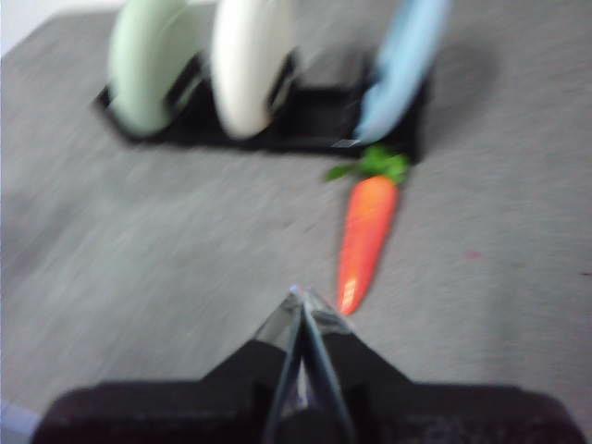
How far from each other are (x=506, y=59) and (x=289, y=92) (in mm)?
277

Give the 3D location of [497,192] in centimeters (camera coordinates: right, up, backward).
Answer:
(19.2, 2.8, -41.4)

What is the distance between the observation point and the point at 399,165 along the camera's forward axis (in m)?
0.427

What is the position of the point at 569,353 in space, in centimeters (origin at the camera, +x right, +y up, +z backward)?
(20.1, -10.1, -31.6)

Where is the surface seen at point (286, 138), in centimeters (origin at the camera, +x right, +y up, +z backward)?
(-2.1, 10.0, -50.3)

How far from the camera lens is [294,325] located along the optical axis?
0.106 meters

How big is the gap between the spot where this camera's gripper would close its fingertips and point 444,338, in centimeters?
24.8

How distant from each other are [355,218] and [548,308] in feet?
0.569

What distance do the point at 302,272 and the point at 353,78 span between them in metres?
0.307

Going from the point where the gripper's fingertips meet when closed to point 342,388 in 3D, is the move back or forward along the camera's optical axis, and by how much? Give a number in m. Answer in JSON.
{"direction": "back", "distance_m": 0.057}

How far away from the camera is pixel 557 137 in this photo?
17.31 inches

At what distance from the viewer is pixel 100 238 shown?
485 millimetres

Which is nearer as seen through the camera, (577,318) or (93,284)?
(577,318)

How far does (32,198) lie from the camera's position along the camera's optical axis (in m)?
0.555

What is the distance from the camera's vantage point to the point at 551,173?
16.33 inches

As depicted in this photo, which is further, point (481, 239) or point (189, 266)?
point (189, 266)

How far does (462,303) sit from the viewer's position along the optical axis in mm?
356

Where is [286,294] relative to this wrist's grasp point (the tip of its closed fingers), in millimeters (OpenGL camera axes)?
(-16, -44, -261)

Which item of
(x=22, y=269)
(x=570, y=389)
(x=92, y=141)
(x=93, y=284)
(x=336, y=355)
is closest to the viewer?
(x=336, y=355)

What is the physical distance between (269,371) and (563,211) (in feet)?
1.292

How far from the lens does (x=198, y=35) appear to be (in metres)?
0.538

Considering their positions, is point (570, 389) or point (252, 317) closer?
point (570, 389)

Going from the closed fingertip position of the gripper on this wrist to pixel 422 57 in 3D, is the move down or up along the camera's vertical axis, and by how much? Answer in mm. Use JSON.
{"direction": "up", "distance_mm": 159}

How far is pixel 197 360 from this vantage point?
1.219 ft

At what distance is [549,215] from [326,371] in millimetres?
376

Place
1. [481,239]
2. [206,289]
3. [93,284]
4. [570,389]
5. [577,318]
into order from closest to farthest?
[570,389] < [577,318] < [481,239] < [206,289] < [93,284]

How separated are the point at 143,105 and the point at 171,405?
48.6cm
